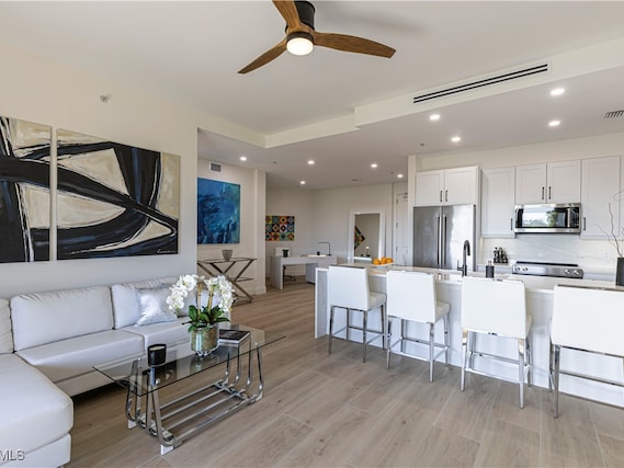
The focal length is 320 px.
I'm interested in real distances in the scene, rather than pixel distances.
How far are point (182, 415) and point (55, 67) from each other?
3291mm

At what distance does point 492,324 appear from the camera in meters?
2.78

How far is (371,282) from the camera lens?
408 cm

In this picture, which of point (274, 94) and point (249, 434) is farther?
point (274, 94)

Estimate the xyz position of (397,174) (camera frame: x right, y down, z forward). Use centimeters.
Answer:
(189, -132, 726)

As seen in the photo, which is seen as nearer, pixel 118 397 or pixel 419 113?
pixel 118 397

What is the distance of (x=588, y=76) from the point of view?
2.80m

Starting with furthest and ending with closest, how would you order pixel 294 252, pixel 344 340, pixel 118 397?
pixel 294 252
pixel 344 340
pixel 118 397

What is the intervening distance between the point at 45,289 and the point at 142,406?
144cm

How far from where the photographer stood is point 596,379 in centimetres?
254

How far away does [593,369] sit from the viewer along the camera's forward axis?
9.07 ft

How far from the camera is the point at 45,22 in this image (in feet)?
7.83

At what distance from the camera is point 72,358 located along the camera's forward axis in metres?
2.33

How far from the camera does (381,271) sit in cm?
394

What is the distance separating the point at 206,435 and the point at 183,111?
3567 mm

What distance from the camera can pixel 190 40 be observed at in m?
2.62

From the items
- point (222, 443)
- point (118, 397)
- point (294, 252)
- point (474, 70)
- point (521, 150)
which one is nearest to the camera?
point (222, 443)

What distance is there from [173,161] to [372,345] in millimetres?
3286

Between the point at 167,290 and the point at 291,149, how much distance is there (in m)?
3.02

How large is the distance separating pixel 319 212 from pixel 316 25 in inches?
287

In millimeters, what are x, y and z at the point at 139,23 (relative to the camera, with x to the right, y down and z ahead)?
(-1317, -1607, 2405)

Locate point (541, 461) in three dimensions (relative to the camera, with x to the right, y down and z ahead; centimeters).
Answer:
(136, 136, 198)
